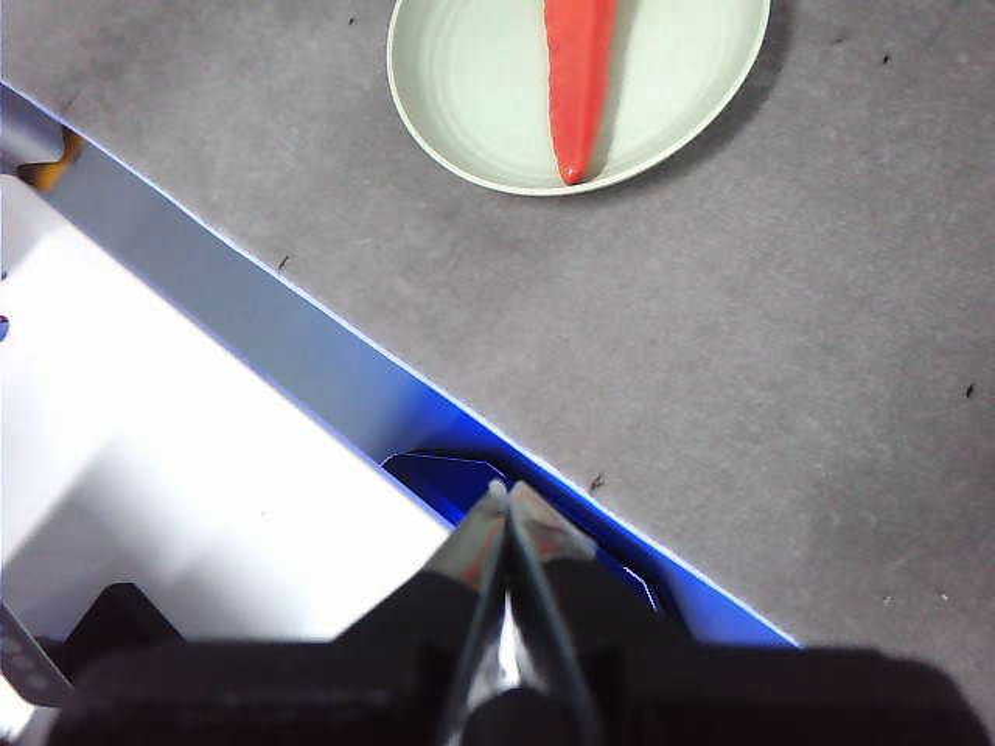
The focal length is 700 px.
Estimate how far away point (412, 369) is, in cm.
36.5
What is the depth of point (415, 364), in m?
0.366
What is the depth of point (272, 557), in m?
0.359
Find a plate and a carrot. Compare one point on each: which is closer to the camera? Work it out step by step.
Plate: at (467, 76), depth ≈ 39.9 cm
Carrot: at (579, 76), depth ≈ 36.0 cm
Compare the depths: 36.0 < 39.9
Closer to the camera: carrot
